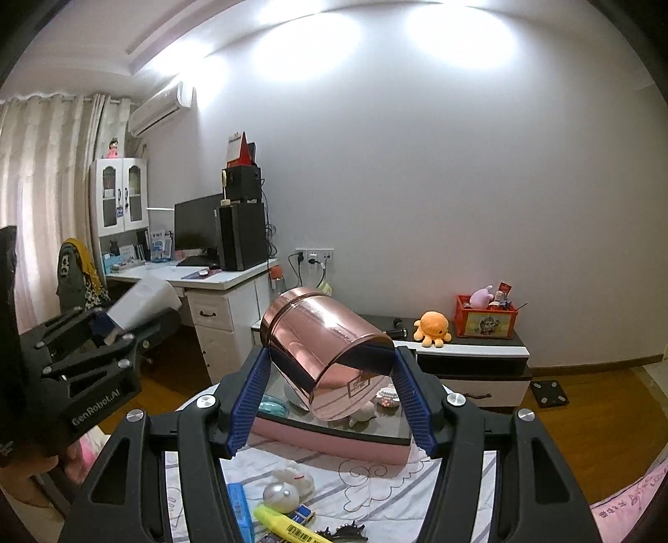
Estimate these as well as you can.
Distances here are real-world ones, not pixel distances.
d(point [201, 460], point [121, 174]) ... 258.2 cm
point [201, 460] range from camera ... 4.7 cm
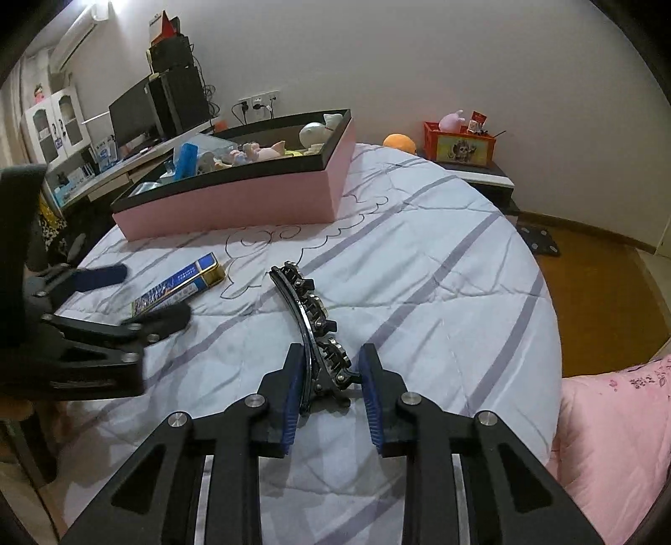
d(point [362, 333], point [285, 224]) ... 12.5 cm
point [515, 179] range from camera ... 111.6 cm
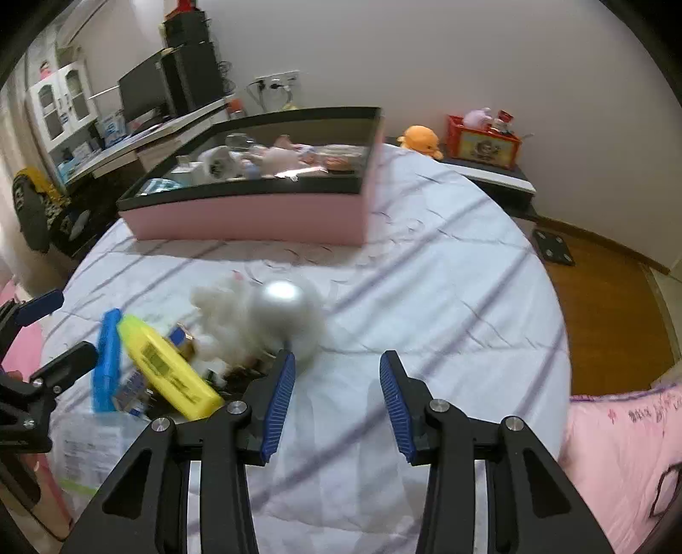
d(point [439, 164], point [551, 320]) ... 22.5 cm
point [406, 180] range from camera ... 25.3 cm
